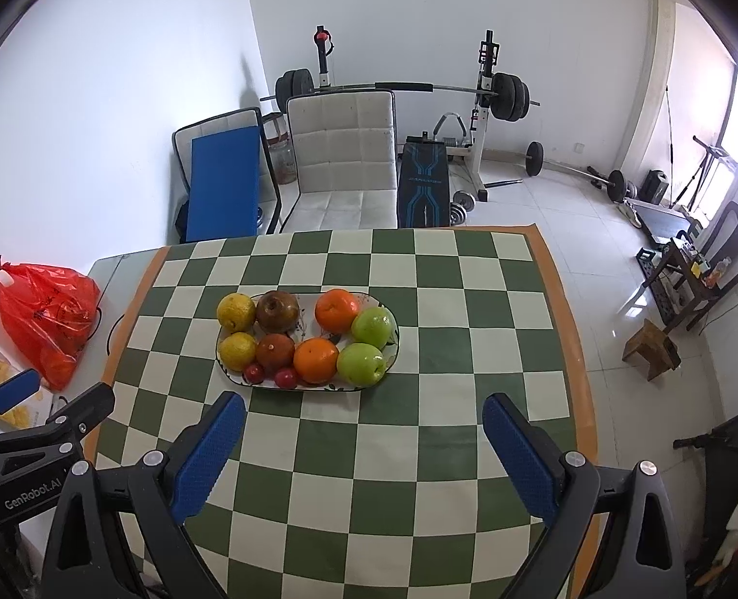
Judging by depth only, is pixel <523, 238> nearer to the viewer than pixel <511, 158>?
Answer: yes
